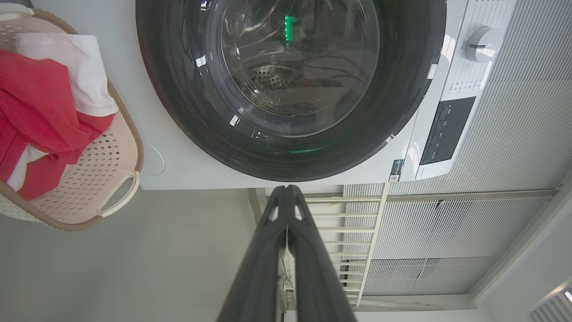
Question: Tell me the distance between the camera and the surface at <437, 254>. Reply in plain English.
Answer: The depth is 1.96 meters.

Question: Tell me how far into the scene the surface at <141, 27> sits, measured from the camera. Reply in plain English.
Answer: I'd say 0.34 meters.

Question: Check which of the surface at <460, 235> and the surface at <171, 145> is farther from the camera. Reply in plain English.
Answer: the surface at <460, 235>

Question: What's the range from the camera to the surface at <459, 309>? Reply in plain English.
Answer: It's roughly 2.17 meters from the lens.

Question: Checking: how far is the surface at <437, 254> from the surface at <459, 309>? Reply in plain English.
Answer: The distance is about 0.80 meters.

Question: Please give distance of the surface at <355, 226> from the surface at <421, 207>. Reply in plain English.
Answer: It's about 0.53 meters.

